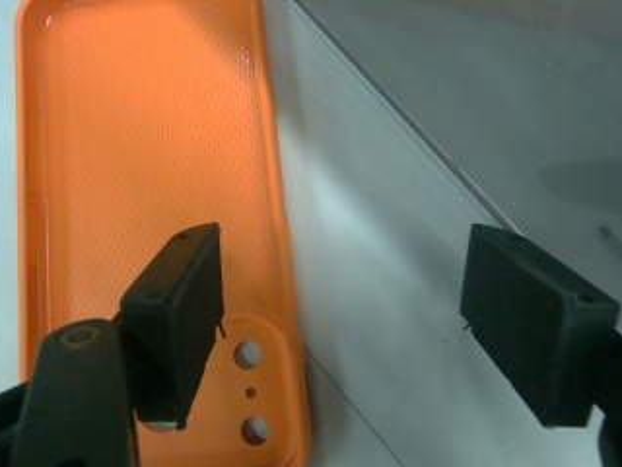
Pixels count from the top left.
Compute the depth of pixel 619,74 in camera coordinates. Report lengths in cm. Number only.
Answer:
11.8
Pixel 350,94 is how far from the camera, in cm? Number only.
Answer:
12.5
Which is farther out, pixel 374,220 or pixel 195,347?
Answer:
pixel 374,220
Please report the distance between the lens and pixel 541,69. Report lengths in cm. Number only.
Answer:
12.0
Along the viewing direction, how far away is pixel 175,111, in cm? Number only.
Answer:
12.7
Compute the norm of the vector from pixel 175,111 to pixel 195,347. Report lengths in cm. Number only.
Answer:
8.0
How much is the distance from pixel 541,69 to pixel 350,94, in cm? Number only.
Answer:
5.4
Pixel 605,267 is how far from the camera, in cm? Number only.
Answer:
11.4
